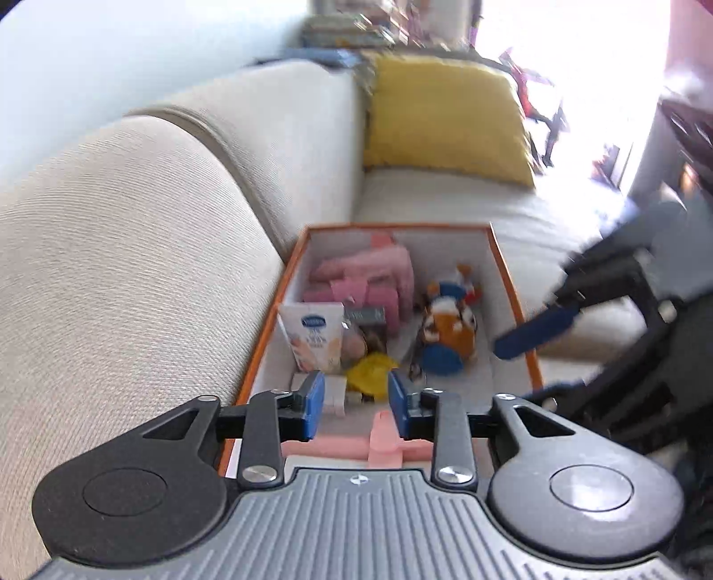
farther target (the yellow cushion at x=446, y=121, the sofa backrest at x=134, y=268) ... The yellow cushion.
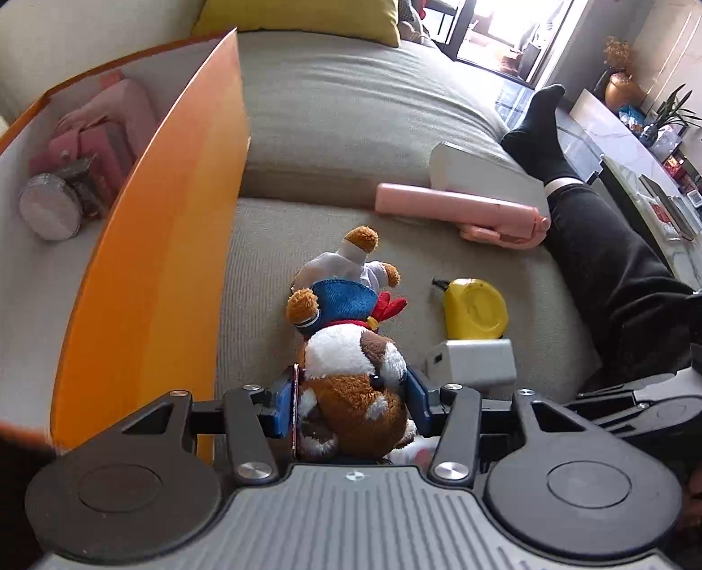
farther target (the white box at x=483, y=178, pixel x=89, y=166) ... The white box at x=483, y=178.
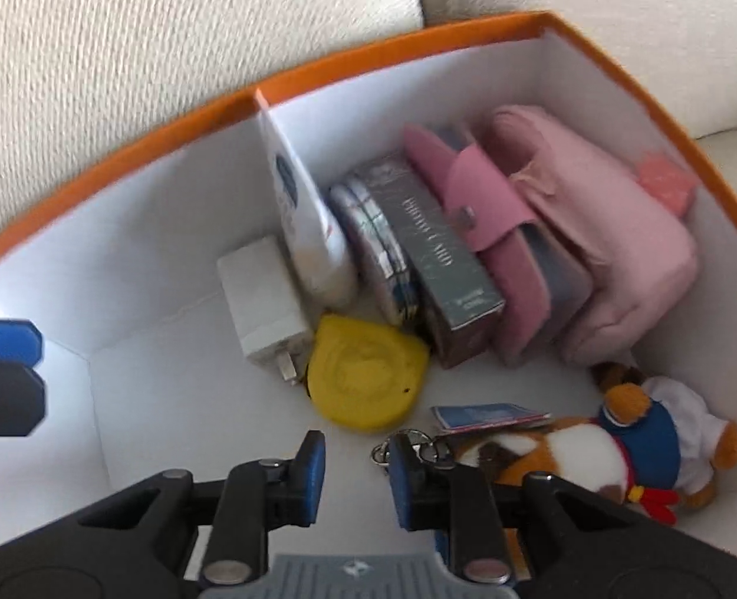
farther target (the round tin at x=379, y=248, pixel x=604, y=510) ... The round tin at x=379, y=248.
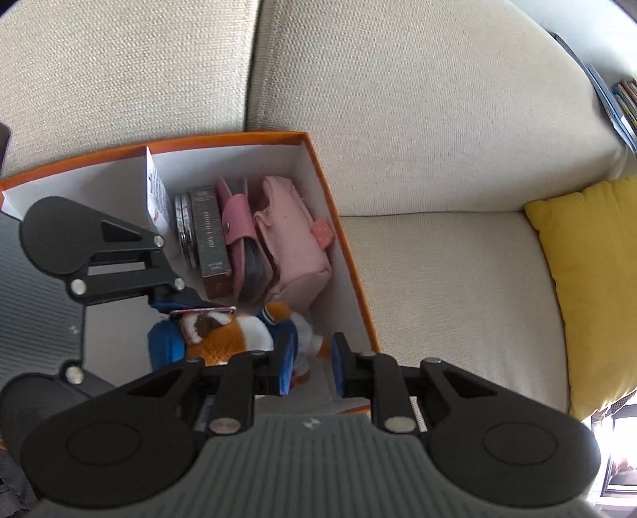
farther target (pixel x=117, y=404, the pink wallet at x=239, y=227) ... The pink wallet at x=239, y=227.
